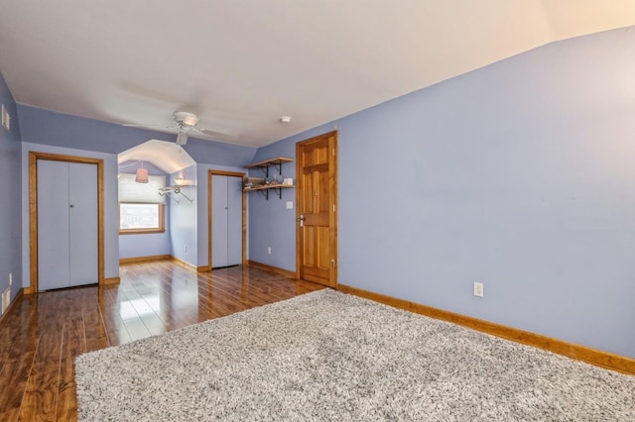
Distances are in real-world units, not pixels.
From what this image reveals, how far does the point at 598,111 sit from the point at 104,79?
420cm

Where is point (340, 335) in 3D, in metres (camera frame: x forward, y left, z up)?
(2.44, -0.20, -1.09)

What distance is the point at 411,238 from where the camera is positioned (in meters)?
3.10

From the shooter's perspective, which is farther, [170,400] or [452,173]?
[452,173]

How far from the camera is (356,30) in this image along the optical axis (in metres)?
2.01

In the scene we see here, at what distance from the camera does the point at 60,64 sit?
7.98 ft

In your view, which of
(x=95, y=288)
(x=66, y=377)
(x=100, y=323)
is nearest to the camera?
(x=66, y=377)

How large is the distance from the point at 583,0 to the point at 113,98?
418cm

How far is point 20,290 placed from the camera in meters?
3.56

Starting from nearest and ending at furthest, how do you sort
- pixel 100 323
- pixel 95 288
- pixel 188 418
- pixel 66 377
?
pixel 188 418, pixel 66 377, pixel 100 323, pixel 95 288

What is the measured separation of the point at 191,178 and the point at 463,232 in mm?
4778

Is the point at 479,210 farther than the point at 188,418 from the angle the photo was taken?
Yes

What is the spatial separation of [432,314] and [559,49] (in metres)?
2.54

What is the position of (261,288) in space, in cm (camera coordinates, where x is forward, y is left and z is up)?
(398, 80, -111)

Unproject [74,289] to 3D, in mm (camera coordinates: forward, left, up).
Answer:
(3982, 3470, -1128)

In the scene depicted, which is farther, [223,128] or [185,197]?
[185,197]

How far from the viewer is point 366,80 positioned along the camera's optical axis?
9.21ft

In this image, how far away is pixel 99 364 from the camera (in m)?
1.96

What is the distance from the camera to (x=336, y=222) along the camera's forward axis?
12.9ft

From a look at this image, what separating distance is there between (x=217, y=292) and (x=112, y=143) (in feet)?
9.13

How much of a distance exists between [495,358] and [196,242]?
15.6ft

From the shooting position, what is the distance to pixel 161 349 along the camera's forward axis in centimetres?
219

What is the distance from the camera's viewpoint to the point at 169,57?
235cm
